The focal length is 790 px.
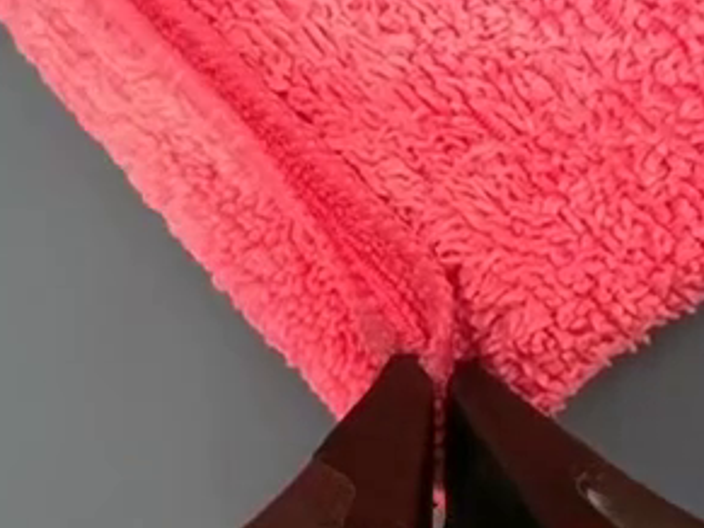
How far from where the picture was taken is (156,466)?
0.144m

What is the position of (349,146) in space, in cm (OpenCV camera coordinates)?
(0.0, -1.8, 12.0)

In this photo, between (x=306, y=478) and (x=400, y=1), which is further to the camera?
(x=400, y=1)

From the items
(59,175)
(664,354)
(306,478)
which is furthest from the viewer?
(59,175)

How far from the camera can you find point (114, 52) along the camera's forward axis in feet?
0.423

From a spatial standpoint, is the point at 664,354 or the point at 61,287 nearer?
the point at 664,354

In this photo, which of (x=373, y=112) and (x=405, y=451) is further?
(x=373, y=112)

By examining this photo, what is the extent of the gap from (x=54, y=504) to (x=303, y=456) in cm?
6.0

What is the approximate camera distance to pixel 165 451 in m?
0.143

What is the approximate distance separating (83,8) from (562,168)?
3.23 inches

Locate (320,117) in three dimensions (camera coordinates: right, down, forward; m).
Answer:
(-0.005, -0.023, 0.122)

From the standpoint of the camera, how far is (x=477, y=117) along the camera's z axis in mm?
114

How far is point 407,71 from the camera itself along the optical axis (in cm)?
11.6

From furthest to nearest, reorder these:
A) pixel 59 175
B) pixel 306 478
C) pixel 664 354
1. pixel 59 175
2. pixel 664 354
3. pixel 306 478

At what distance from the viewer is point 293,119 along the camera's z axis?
12.4cm

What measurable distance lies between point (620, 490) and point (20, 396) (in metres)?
0.128

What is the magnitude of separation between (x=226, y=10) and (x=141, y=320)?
0.057 m

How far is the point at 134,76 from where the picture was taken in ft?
0.421

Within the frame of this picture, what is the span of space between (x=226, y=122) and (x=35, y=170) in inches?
2.01

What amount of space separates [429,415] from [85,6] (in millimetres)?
90

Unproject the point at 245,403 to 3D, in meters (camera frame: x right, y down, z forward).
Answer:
(-0.018, 0.024, 0.135)

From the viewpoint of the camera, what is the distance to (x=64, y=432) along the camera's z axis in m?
0.154

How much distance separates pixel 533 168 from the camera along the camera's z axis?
0.111 metres
